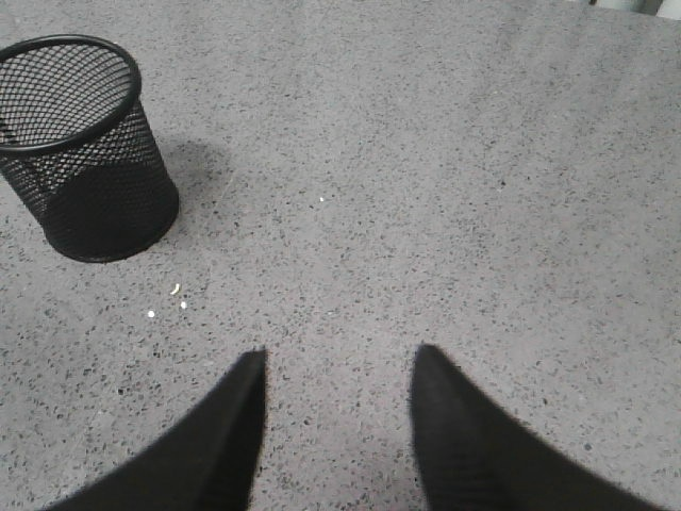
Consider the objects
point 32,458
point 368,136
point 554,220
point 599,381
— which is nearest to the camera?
point 32,458

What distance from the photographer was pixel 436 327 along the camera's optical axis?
298mm

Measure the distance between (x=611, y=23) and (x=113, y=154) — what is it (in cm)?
45.1

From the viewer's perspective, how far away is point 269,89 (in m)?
0.42

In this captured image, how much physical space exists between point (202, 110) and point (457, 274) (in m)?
0.23

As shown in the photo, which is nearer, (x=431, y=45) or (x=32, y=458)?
(x=32, y=458)

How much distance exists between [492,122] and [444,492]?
13.84 inches

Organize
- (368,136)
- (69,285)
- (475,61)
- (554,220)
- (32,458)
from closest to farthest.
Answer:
(32,458), (69,285), (554,220), (368,136), (475,61)

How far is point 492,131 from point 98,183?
10.78 inches

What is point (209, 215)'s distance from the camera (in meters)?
0.34

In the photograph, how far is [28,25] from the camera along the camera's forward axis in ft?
1.50

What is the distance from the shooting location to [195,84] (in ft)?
1.37

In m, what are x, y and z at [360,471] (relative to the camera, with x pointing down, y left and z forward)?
(0.109, -0.007, 0.252)

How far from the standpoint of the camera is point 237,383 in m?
0.10

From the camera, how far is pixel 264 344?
0.946 ft

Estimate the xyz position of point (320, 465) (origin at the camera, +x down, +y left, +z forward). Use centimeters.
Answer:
(10.7, 1.1, 25.3)

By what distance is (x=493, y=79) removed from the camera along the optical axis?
0.43 meters

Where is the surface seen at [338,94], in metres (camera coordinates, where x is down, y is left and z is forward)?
(-0.120, 0.005, 0.415)

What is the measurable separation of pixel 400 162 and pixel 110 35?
28.0 centimetres

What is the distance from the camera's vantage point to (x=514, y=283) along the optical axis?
1.035ft

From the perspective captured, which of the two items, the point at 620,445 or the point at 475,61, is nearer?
the point at 620,445

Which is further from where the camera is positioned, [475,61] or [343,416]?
[475,61]

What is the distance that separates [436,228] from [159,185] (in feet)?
0.57
